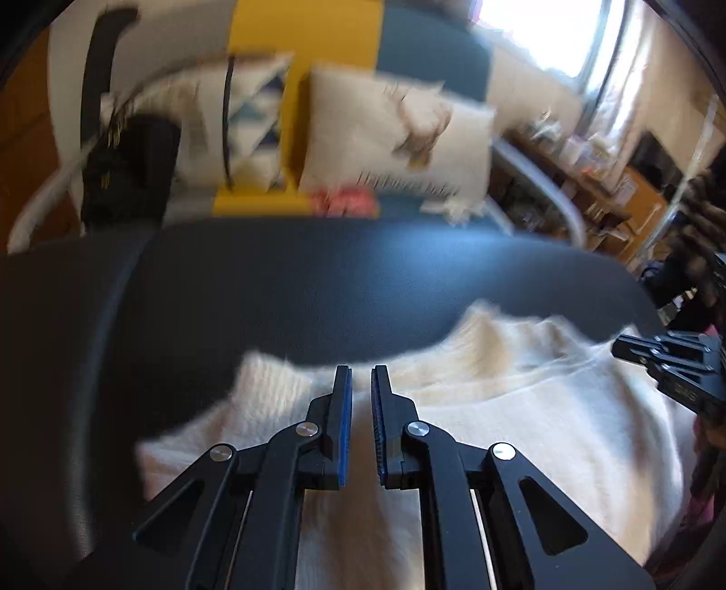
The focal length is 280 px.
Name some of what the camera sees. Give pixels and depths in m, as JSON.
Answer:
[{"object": "dark table", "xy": [318, 282], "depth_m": 0.192}]

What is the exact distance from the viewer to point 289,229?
0.219 metres

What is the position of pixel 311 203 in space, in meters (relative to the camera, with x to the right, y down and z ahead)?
(-0.098, -0.207, 0.558)

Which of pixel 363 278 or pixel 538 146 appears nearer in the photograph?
pixel 363 278

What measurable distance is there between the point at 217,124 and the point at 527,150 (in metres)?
1.109

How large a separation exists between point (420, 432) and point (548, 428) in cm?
12.3

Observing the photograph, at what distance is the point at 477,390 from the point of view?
0.152 metres

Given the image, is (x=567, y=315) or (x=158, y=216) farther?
(x=158, y=216)

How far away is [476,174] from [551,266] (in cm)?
47.3

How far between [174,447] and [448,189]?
28.20 inches

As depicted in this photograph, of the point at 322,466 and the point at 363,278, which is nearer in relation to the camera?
the point at 322,466

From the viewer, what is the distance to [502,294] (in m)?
0.220

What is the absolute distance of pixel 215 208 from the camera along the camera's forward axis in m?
0.499

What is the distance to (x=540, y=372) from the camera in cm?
16.6

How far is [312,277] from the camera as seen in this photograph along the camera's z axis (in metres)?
0.194

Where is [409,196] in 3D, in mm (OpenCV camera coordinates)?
(121, -252, 628)

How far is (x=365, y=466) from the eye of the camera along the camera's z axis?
0.360 feet

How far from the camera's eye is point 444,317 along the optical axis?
0.632ft
